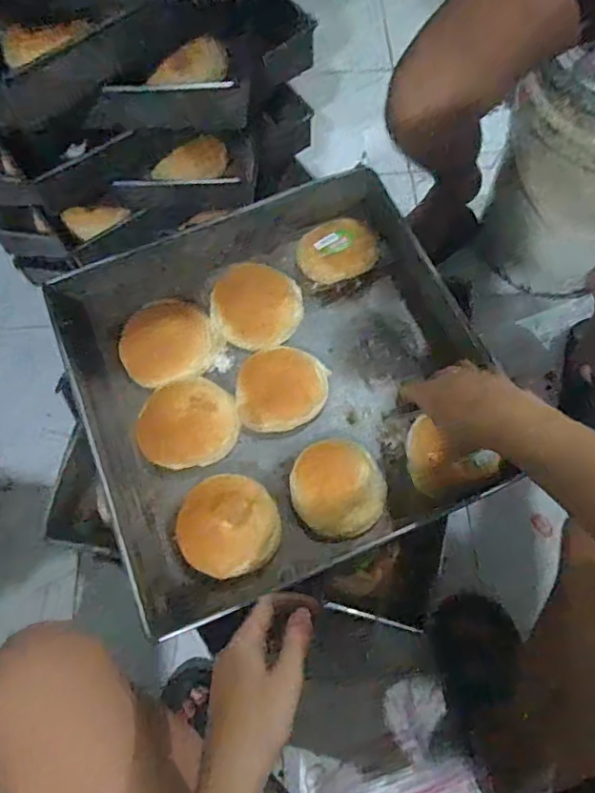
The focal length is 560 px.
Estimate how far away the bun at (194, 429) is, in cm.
59.4
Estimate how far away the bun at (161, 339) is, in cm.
63.8
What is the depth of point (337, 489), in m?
0.545
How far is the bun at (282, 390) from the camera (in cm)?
61.0
